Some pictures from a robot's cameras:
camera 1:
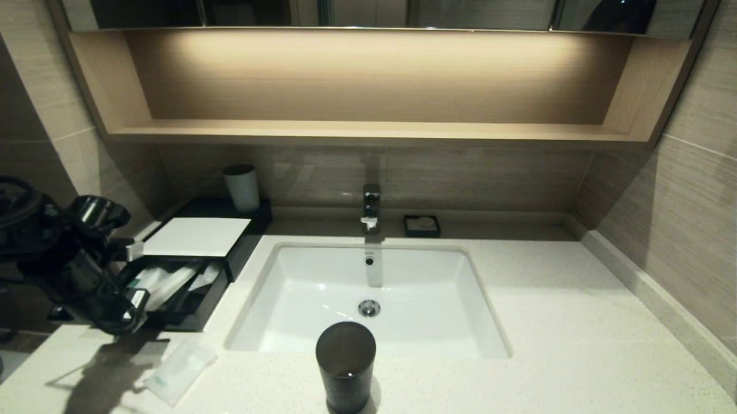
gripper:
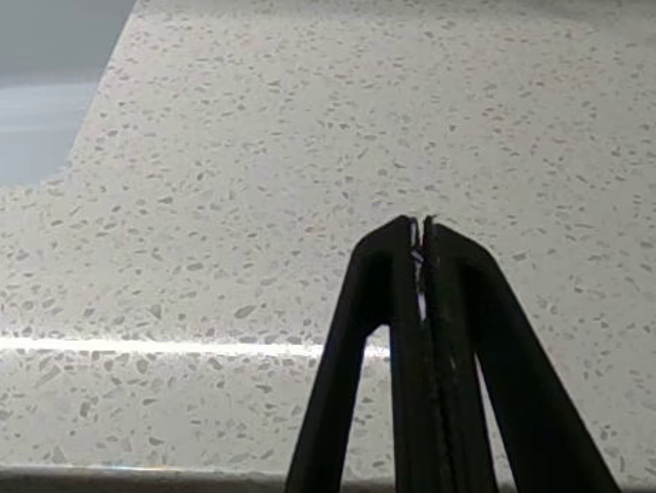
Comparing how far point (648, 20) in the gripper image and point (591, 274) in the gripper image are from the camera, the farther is point (648, 20) in the gripper image.
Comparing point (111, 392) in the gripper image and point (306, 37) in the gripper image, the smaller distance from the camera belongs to point (111, 392) in the gripper image.
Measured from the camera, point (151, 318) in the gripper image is 24.9 cm away.
